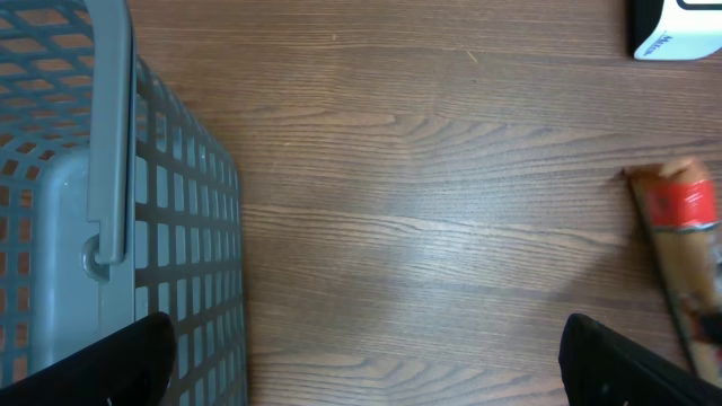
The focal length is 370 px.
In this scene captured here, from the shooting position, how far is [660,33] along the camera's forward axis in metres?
0.39

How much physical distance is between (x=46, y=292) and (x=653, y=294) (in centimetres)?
69.3

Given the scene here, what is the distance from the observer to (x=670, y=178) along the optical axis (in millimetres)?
359

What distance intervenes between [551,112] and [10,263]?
62.8 cm

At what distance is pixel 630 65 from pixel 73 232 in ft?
2.30

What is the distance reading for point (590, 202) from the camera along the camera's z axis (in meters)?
0.42

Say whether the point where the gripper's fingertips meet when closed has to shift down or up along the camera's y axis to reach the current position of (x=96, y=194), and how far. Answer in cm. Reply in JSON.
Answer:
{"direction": "up", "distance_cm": 3.8}

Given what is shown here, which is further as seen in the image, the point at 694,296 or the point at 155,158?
the point at 694,296

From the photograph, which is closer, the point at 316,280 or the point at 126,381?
the point at 126,381

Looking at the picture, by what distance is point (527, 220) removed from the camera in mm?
422

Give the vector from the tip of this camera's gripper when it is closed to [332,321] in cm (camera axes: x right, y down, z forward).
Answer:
(-3.5, 10.1, 32.5)

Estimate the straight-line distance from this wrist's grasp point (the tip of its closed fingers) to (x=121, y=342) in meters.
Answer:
0.05

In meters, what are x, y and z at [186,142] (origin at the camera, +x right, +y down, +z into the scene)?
(-0.137, -0.048, 0.283)

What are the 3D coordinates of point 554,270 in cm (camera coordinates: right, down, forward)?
(21.7, 7.4, 41.3)

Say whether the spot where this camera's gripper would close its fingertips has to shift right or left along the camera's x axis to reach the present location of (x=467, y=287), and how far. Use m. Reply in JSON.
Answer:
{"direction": "right", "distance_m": 0.119}

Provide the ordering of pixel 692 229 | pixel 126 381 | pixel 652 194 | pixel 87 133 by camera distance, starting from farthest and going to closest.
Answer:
pixel 87 133 → pixel 652 194 → pixel 692 229 → pixel 126 381

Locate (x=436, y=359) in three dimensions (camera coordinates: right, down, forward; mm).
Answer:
(81, 173, 409)

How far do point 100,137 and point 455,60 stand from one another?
0.40m

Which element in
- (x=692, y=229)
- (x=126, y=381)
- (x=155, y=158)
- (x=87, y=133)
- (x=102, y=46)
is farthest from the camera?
(x=87, y=133)

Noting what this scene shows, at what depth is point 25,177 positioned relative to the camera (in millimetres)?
409

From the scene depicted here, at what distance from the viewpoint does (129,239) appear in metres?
0.17

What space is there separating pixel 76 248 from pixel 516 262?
51.9cm

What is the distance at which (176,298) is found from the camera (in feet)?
0.80

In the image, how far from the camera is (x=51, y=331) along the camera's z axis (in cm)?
41.7

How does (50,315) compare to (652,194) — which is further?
(50,315)

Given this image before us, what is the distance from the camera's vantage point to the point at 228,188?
38.6cm

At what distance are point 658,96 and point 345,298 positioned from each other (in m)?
0.44
